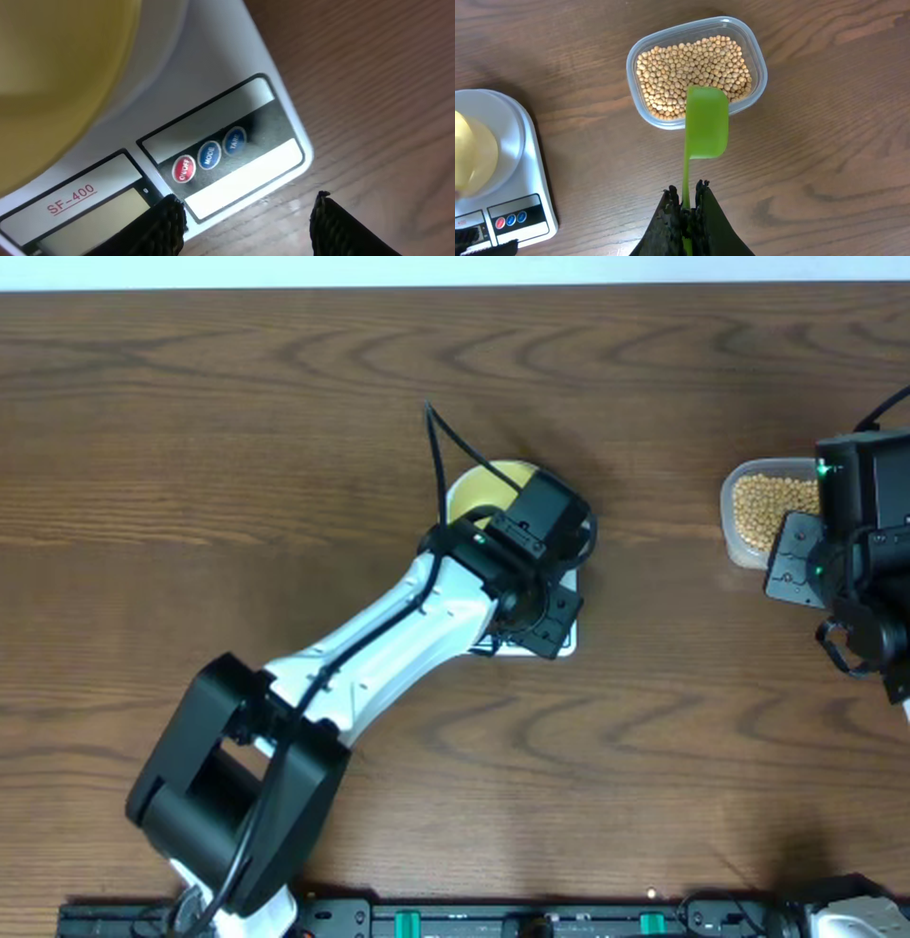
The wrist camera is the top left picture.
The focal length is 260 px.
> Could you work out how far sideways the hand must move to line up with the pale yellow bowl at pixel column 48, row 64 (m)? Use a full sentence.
To line the gripper up with the pale yellow bowl at pixel column 48, row 64, it needs to move 0.069 m left.
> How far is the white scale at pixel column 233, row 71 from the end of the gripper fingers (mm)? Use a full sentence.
The distance from the fingertips to the white scale at pixel column 233, row 71 is 62 mm.
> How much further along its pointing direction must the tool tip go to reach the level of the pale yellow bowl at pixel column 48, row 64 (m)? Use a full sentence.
Counting only the direction the gripper points, the pale yellow bowl at pixel column 48, row 64 is ahead of the jaw tips by 0.018 m.
